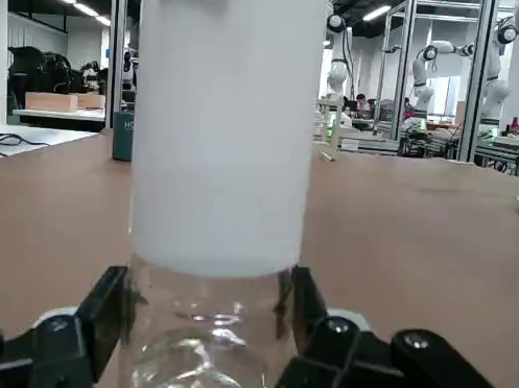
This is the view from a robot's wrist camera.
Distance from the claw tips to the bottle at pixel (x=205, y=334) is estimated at 0.028 m.
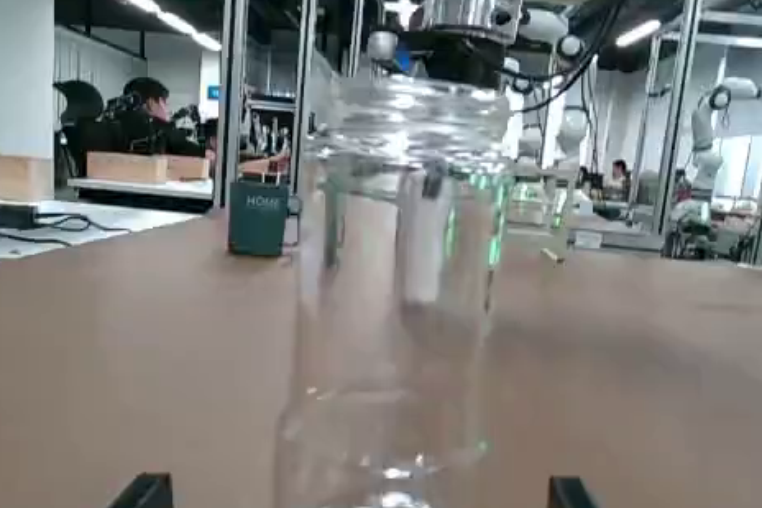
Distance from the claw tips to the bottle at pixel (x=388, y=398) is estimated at 0.023 m.
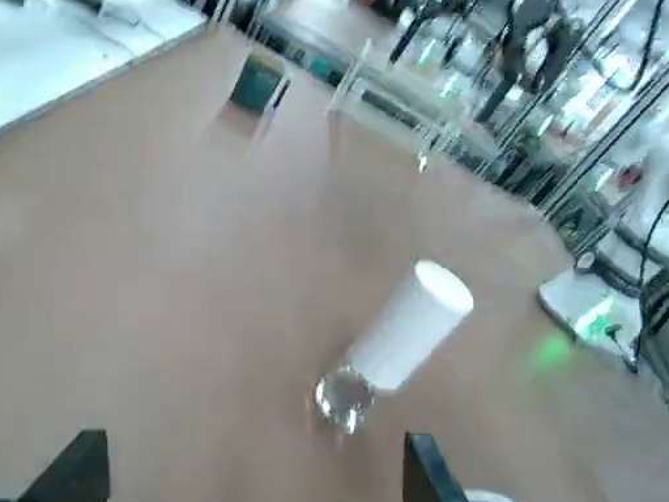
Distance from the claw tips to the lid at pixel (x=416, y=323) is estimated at 0.307 m.
